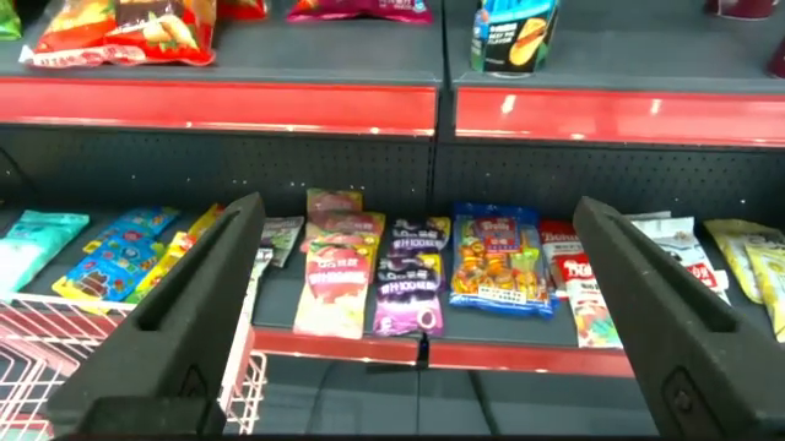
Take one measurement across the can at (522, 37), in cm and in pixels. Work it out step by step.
Actual span: about 6.4 cm
Edges: (472, 37), (551, 37)
Span in the image = 551 - 472 = 79 px
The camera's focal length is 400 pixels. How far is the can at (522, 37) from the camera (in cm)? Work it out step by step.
Depth = focal length * actual span / span in the image = 400 * 6.4 / 79 = 32.4 cm
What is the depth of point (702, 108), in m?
0.324
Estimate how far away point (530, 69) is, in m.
0.339
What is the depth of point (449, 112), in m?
0.350
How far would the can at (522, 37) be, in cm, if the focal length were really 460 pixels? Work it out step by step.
Depth = focal length * actual span / span in the image = 460 * 6.4 / 79 = 37.3 cm
